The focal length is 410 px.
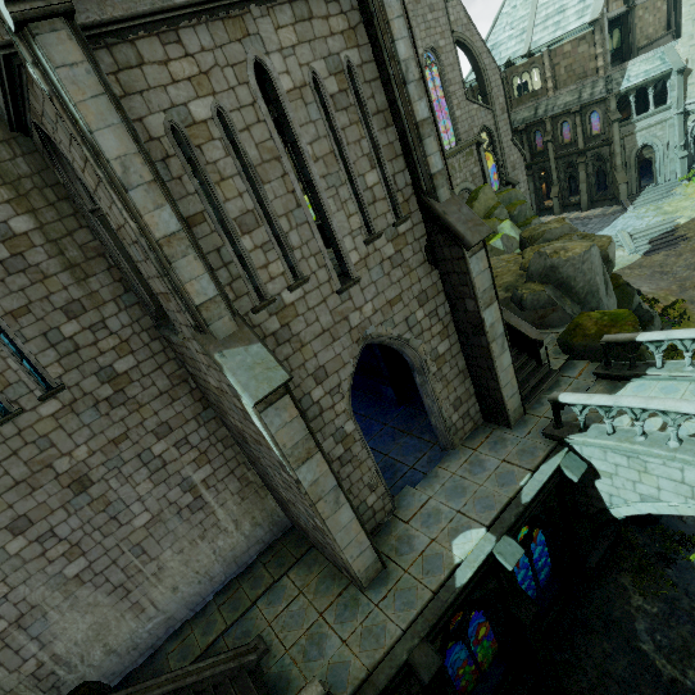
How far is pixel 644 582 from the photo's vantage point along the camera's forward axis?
1273 centimetres

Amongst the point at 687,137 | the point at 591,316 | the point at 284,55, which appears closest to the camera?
the point at 284,55

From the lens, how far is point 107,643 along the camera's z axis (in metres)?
9.92

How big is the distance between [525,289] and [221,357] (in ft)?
47.8

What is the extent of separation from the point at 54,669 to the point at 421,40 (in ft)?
125

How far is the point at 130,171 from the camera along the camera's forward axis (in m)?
6.55

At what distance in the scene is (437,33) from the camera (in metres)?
31.2

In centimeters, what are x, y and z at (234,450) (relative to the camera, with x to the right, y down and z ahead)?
(-331, 304, 1172)

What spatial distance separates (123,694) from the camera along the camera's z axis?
7.83 m

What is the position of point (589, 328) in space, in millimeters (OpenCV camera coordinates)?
(8430, -593, 14591)

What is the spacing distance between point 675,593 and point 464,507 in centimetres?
793

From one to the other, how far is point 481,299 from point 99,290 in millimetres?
9644

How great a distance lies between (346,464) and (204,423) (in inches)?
164

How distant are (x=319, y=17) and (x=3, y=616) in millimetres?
14729

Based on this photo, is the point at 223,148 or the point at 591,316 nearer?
the point at 223,148

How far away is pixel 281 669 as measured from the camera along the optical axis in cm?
886

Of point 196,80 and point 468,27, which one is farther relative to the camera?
point 468,27

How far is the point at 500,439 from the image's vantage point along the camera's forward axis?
12.7m

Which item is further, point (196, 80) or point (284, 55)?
point (284, 55)

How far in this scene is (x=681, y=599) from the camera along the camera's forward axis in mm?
12358

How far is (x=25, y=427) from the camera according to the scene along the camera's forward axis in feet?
29.8

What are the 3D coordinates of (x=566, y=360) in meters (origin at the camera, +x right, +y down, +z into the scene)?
(7.72, 0.53, 14.68)

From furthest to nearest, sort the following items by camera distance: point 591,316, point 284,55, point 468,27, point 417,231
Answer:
point 468,27 > point 591,316 > point 417,231 > point 284,55
